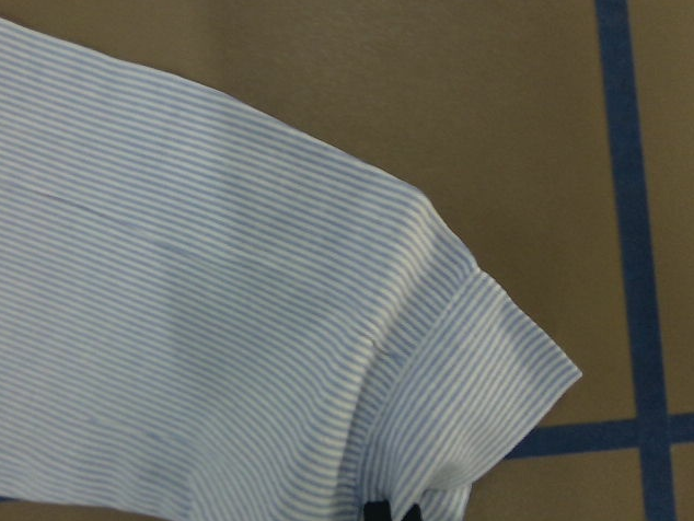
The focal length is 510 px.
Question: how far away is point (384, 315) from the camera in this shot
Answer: 6.2 in

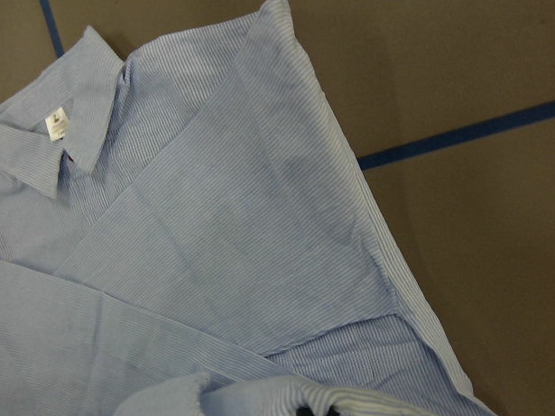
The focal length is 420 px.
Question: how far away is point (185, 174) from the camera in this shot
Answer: 13.5 in

